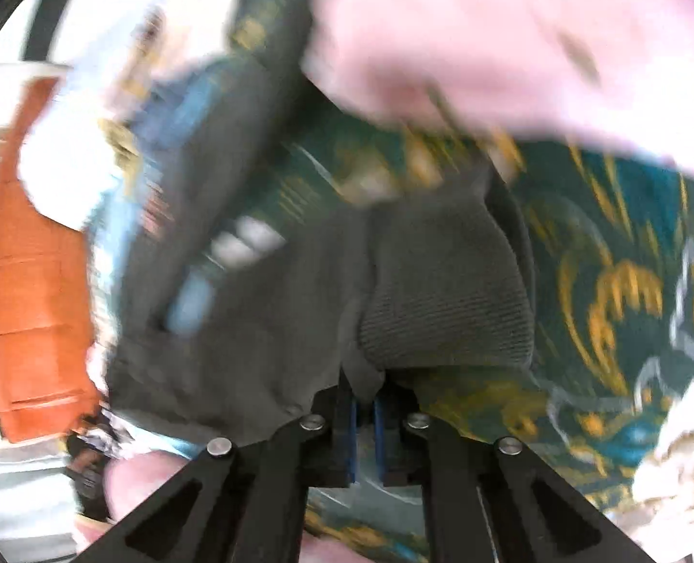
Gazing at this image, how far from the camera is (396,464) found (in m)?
0.066

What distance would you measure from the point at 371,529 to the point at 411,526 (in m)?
0.039

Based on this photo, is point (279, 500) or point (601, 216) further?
point (601, 216)

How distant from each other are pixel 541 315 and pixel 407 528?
0.185 metres

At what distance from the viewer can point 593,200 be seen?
10.9 centimetres

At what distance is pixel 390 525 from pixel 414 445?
17.9 cm

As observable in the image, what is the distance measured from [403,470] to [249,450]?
1.65 inches

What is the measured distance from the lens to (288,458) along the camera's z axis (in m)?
0.064

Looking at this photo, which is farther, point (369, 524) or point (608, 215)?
point (369, 524)

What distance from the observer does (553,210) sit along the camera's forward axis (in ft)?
0.397

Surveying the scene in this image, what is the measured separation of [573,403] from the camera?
113mm

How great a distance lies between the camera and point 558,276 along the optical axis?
0.121m

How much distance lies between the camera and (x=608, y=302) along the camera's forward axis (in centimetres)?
10.5

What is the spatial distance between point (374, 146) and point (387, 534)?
0.290 m

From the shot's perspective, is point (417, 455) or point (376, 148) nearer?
point (417, 455)

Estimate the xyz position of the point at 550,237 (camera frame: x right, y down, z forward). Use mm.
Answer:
(102, -23, 122)

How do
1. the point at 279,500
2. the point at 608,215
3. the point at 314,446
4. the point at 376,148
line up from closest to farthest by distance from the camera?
1. the point at 279,500
2. the point at 314,446
3. the point at 608,215
4. the point at 376,148

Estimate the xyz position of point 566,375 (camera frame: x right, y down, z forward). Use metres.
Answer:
(0.113, 0.049, 0.116)

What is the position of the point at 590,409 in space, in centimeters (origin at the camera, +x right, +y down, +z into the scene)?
(13.0, 6.9, 10.6)

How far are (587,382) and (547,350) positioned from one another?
32mm

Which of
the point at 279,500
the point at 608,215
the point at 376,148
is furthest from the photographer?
the point at 376,148

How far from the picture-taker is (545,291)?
4.88 inches

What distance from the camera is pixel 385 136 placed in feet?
0.544
